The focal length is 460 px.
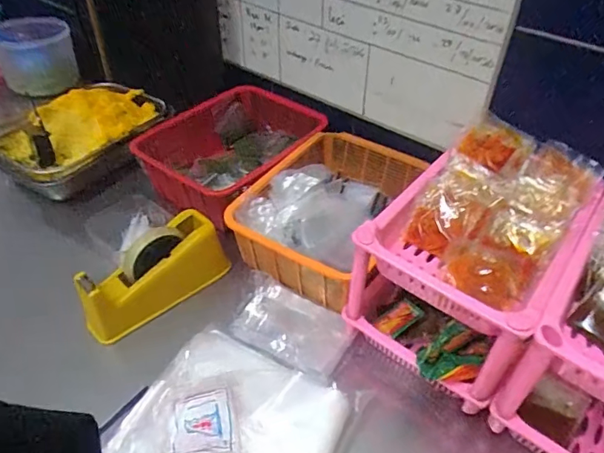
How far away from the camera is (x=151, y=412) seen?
530 millimetres

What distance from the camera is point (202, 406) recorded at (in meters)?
0.530

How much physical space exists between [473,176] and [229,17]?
633 millimetres

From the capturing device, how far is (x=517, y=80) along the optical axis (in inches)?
24.02

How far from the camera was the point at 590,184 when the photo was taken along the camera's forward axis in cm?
56.7

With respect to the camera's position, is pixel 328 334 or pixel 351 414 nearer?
pixel 351 414

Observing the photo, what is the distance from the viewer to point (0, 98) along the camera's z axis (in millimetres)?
1242

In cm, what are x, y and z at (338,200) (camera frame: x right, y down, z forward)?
(5.9, -4.1, 73.1)

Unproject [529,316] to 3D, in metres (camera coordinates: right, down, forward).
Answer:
(0.212, 0.084, 0.426)

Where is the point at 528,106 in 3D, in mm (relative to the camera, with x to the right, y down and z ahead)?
(309, -163, 617)

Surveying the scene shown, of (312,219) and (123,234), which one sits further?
(123,234)

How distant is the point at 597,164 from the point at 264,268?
1.505 feet

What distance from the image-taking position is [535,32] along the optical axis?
0.568 m

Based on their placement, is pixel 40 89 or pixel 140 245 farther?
pixel 40 89

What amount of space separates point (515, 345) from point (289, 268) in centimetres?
30.7

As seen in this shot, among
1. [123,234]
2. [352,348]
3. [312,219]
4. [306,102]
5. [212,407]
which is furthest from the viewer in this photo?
[306,102]

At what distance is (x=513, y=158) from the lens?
603mm

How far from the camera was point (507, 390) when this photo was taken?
47.1cm

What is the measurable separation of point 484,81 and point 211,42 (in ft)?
1.618

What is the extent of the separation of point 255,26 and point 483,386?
0.719 meters

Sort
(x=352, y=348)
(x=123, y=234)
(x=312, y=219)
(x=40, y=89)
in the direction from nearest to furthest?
(x=352, y=348), (x=312, y=219), (x=123, y=234), (x=40, y=89)

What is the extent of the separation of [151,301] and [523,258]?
0.470 meters

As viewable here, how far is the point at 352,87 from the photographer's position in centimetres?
80.8
